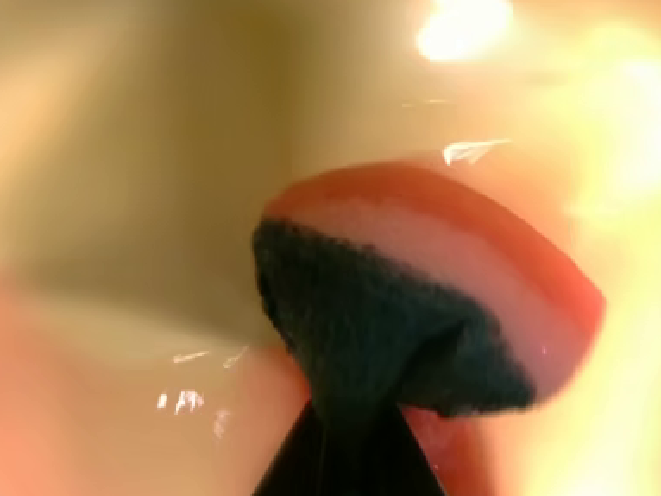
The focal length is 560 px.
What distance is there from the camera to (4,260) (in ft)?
0.318

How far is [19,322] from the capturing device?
10.0cm

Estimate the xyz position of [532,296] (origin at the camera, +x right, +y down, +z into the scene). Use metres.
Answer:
(0.036, 0.009, 0.099)

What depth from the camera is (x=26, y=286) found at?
0.098 metres

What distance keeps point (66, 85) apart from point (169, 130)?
18 mm

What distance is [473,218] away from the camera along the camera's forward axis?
0.314ft

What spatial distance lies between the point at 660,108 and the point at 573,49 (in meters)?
0.018

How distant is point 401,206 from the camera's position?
9.4cm

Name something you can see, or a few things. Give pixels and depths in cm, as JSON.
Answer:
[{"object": "sponge", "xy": [437, 306], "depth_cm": 9.9}, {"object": "plate", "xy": [90, 144], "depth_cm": 9.5}]

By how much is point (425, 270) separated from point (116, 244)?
5.3 cm

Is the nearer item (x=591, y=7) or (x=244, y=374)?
(x=591, y=7)

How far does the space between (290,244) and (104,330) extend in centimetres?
3.8

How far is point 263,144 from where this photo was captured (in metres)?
0.094

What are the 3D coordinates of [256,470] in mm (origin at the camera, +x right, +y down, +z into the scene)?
(-14, 43, 110)

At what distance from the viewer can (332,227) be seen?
0.092m

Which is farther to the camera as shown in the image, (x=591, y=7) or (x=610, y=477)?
(x=610, y=477)

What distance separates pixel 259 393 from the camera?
0.351ft
